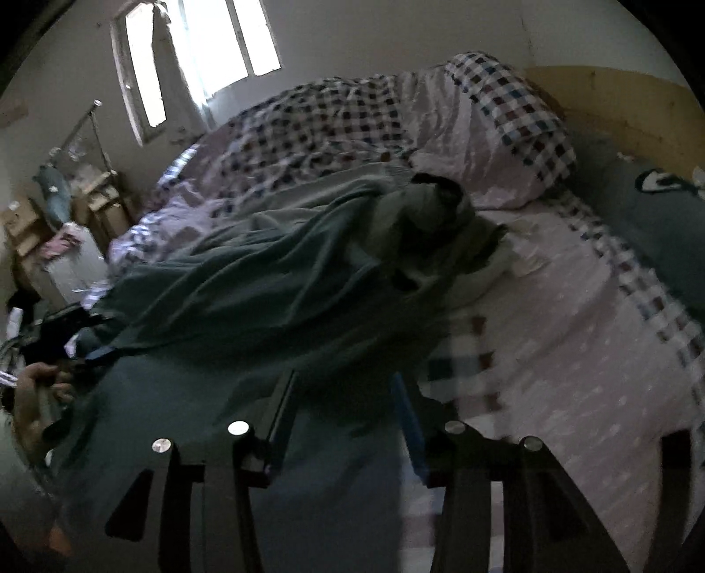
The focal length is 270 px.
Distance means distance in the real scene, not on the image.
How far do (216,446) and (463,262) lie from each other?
0.267 m

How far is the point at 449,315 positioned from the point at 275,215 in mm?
404

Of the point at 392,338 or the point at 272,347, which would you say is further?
the point at 272,347

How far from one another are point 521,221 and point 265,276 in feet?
1.338

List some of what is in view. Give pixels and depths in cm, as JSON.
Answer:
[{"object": "bed", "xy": [573, 374], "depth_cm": 17.3}]

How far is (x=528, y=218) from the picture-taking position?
401 millimetres

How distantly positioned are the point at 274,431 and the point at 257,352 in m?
0.196

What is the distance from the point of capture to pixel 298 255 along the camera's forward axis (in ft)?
0.819

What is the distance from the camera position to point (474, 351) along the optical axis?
23.5cm

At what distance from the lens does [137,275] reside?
368 millimetres

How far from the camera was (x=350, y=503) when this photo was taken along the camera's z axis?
0.149 metres

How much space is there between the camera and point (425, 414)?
8.4 cm

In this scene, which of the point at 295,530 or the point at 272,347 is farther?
the point at 272,347

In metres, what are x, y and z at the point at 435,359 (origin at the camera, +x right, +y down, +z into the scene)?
(0.082, 0.050, 0.242)

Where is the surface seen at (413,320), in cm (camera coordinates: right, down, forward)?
(5.2, 1.1, 20.8)

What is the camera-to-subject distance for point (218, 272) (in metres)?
0.287

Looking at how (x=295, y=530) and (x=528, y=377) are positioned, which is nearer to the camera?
(x=295, y=530)

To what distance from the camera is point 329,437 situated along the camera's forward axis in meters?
0.192
